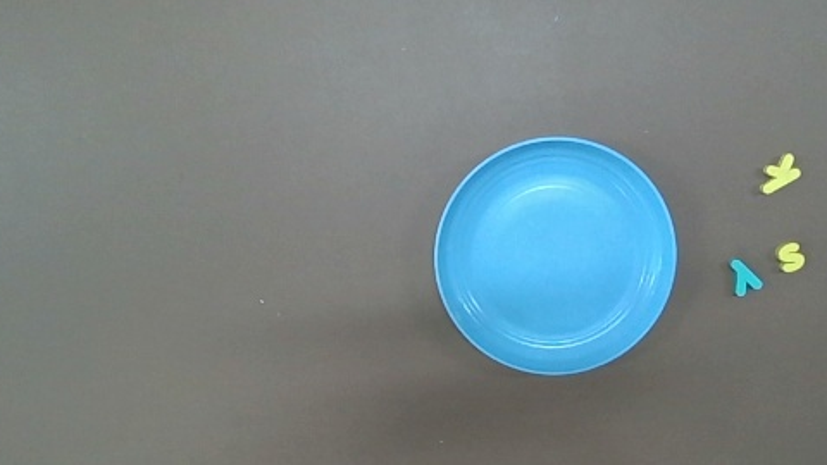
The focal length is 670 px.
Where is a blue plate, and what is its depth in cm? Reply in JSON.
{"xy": [557, 241], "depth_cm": 56.3}
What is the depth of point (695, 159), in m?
0.554
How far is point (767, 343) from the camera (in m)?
0.583
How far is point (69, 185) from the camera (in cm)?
56.6
